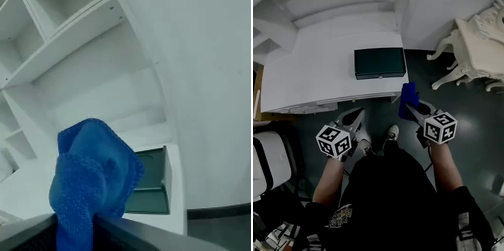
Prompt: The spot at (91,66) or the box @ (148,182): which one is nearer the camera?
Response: The box @ (148,182).

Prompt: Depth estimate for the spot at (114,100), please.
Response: About 77 centimeters.

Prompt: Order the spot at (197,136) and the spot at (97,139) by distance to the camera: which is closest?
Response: The spot at (97,139).

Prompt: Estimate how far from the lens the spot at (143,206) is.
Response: About 27 centimeters.

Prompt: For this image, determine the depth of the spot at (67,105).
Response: About 85 centimeters.

